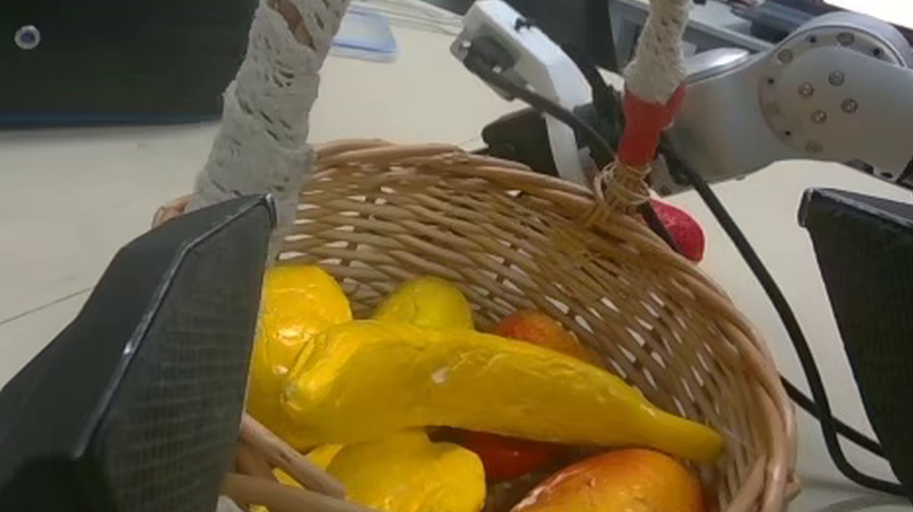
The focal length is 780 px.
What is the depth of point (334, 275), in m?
0.31
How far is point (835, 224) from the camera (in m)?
0.09
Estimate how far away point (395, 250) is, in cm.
31.9
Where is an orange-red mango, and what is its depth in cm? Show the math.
Pixel: (599, 495)
Edge pixels: (519, 500), (703, 500)
Apparent size = 703 - 519 = 184 px
Actual size: about 5.3 cm
Depth = focal length * actual size / apparent size = 780 * 5.3 / 184 = 22.5 cm
